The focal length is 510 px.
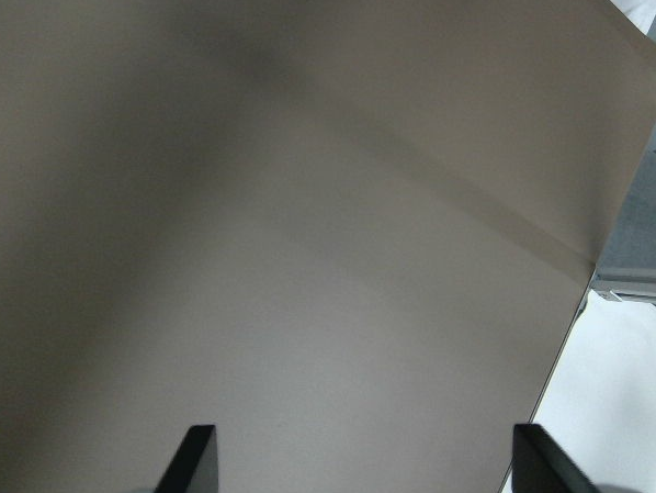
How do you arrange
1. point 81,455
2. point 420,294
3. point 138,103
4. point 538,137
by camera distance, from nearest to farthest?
point 81,455 → point 138,103 → point 420,294 → point 538,137

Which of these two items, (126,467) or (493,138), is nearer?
(126,467)

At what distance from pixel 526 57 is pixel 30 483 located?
2.044 ft

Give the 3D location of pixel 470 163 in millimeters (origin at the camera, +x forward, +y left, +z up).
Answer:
(537, -150, 88)

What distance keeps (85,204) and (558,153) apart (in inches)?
19.38

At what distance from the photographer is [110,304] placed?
1.353 ft

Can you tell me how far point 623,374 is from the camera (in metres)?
0.584

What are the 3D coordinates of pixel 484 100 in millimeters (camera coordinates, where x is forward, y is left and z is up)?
(550, -169, 158)

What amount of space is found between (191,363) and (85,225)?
5.66 inches

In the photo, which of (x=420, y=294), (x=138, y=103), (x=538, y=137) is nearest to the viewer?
(x=138, y=103)

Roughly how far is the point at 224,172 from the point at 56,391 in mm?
223

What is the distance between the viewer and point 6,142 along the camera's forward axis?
403mm

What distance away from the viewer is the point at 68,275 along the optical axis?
406mm

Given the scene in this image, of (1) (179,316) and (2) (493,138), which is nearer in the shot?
(1) (179,316)

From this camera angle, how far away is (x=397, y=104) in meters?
0.520

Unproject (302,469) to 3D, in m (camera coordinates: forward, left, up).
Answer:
(0.440, 0.022, -0.194)

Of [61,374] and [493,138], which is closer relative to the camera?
[61,374]

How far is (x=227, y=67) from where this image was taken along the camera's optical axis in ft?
1.535

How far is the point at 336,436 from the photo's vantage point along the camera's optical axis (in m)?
0.455

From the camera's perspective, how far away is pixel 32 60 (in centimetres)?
41.8

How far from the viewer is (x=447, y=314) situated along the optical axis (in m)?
0.509

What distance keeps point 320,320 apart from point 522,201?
0.261m

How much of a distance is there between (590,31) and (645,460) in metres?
0.504
